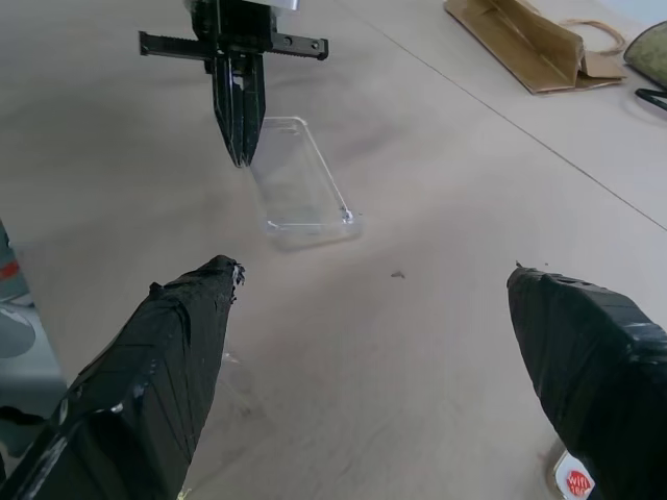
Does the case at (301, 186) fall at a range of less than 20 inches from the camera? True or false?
true

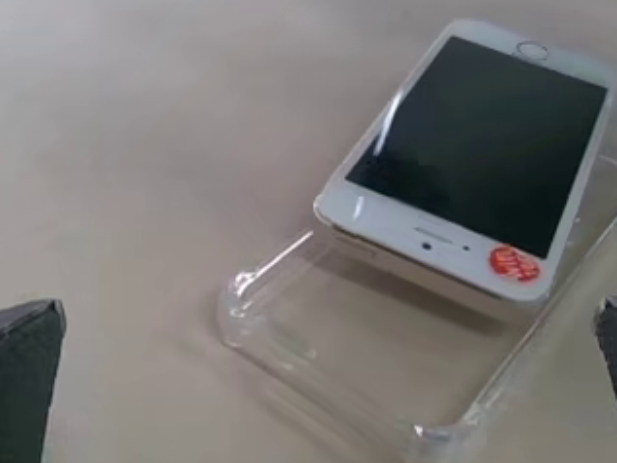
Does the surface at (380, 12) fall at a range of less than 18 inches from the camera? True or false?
true

